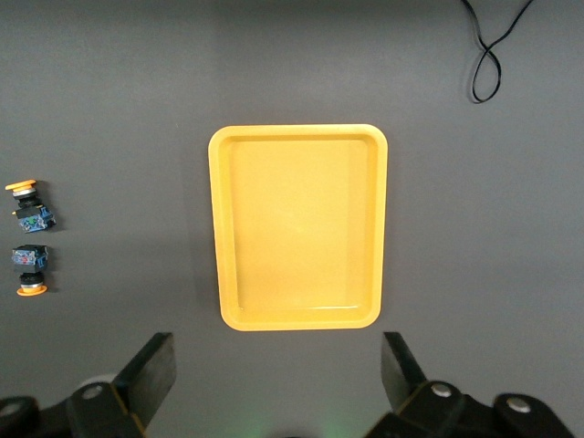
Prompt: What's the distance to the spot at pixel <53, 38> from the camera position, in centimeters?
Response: about 50.5 centimeters

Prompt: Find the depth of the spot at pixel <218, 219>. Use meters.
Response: about 0.545 meters

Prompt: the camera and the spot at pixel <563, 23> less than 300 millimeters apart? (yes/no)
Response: no

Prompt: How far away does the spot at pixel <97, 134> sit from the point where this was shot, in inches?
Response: about 21.3 inches

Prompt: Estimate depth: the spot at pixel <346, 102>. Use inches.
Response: about 20.8 inches

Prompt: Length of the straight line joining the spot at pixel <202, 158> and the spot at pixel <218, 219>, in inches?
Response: about 3.9 inches

